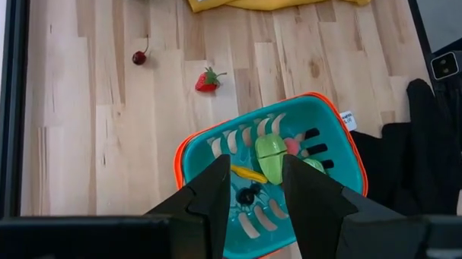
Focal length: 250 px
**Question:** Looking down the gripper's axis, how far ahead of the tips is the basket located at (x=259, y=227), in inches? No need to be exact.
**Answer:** 7

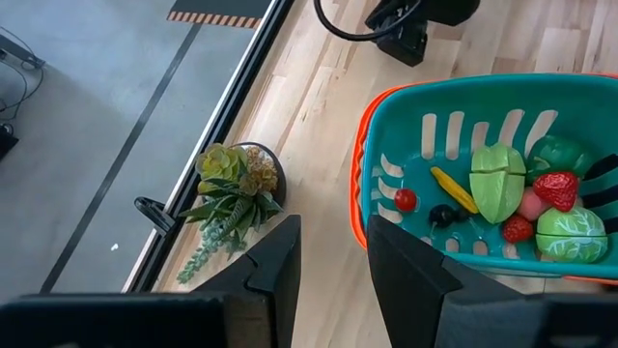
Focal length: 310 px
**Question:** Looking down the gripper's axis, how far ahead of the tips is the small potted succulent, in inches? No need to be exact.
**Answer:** 7

